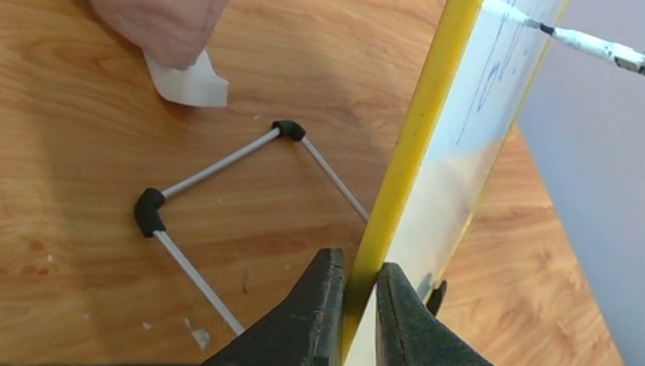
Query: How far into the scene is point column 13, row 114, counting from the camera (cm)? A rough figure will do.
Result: 28 cm
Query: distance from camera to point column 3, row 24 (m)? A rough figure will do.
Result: 0.29 m
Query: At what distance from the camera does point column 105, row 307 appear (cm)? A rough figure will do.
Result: 27 cm
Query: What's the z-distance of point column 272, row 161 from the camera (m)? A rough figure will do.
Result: 0.40 m
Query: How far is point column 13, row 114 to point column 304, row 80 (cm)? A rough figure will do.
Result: 23 cm
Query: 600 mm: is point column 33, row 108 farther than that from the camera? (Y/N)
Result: N
